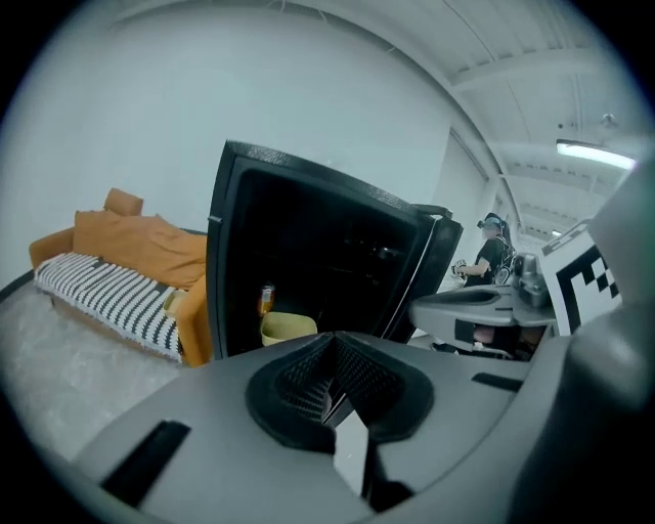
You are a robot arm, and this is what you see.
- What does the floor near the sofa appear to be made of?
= The floor looks like it is made of smooth concrete.
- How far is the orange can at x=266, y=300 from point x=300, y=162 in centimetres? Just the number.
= 42.6
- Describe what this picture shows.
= A fisheye view over a grey gripper shows an open black cabinet with a can and a yellowish bin, an orange-brown sofa to the left, and a person in a cap standing in the background on the right.
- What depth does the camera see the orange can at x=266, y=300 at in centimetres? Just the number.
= 47.3
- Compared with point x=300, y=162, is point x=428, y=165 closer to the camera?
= No
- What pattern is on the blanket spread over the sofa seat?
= Black and white stripes
